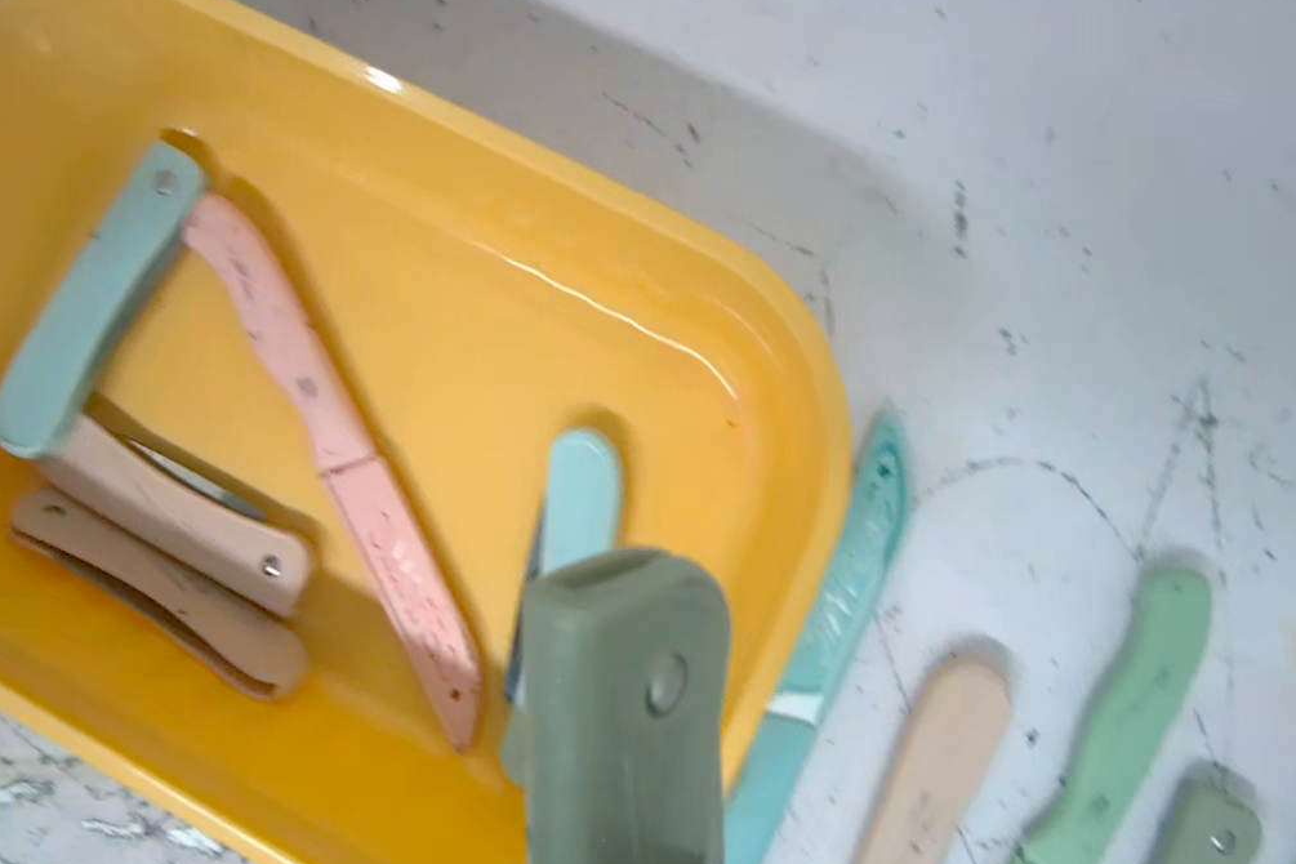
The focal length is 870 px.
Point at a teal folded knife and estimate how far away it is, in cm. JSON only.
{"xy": [94, 306], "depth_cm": 25.7}
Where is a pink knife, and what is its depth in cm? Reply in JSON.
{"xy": [329, 435], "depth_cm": 25.5}
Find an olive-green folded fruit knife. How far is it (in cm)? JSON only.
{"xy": [624, 703], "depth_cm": 8.0}
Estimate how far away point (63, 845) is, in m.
0.27
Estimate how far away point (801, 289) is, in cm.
25.3
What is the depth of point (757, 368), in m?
0.25
